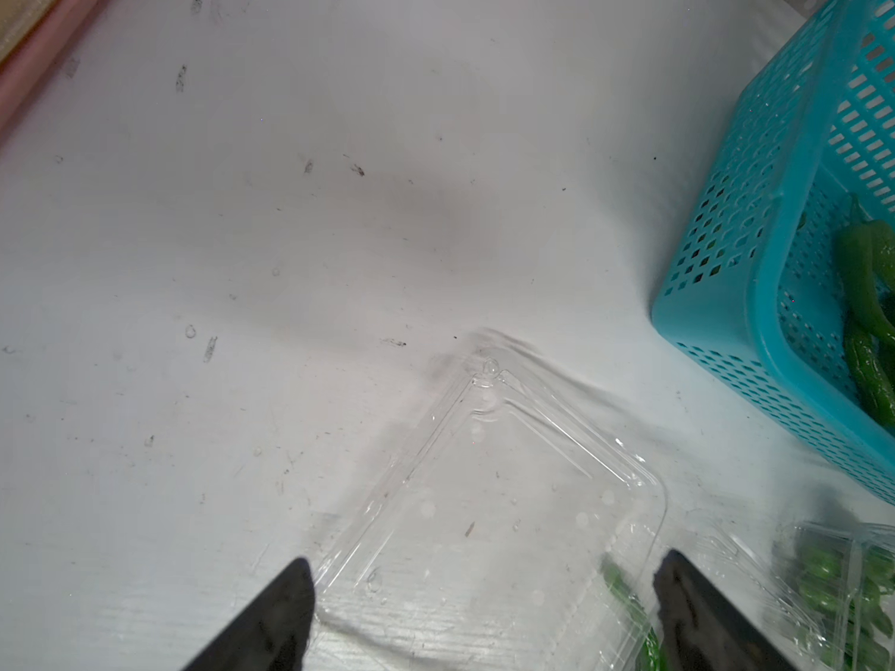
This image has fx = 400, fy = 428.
> Hit the pepper located at column 875, row 388 sideways toward the nearest side edge of the frame. Which way is that, right or left?
Right.
> A hand reaching in from which edge of the photo is more likely to knock the pepper located at column 875, row 388, right or left?
Right.
